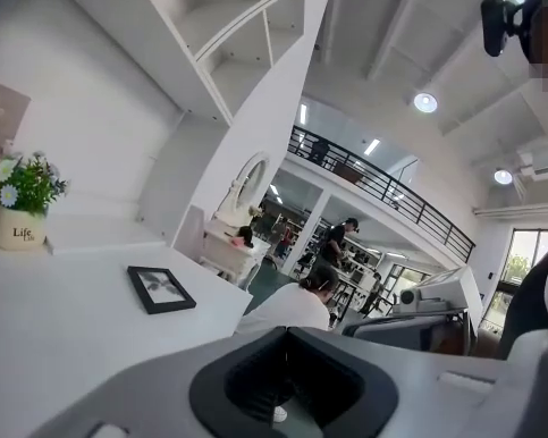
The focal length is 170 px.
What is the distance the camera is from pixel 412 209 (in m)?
4.125

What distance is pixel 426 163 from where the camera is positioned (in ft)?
13.742

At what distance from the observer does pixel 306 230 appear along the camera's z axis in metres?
4.305

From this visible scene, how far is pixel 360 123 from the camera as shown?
4.431 m

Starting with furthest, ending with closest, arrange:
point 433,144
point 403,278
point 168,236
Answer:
point 403,278
point 433,144
point 168,236

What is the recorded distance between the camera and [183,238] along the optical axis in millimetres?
1048

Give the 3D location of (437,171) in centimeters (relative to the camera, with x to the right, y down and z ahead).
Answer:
(509.9, -170.5, 409.6)

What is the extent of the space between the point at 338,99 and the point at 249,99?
204.44 inches

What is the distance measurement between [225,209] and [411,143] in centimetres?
569.2

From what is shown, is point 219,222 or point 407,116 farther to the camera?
point 407,116

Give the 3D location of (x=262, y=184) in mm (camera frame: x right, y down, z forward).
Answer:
(-148, -451, 2232)

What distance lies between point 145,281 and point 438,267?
714.3cm

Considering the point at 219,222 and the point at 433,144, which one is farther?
the point at 433,144

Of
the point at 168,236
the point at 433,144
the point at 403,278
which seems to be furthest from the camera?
the point at 403,278

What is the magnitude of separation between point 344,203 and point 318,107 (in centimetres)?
304.4

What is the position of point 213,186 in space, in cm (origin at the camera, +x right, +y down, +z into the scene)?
(-44.0, -24.3, 124.1)

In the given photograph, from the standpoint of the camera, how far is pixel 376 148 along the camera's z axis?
15.659 feet

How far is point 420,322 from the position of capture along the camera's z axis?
8.8 cm

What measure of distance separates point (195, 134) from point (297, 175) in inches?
158.94

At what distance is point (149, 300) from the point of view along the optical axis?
0.946 ft

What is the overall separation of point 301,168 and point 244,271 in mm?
3760

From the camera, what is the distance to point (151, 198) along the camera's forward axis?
25.48 inches
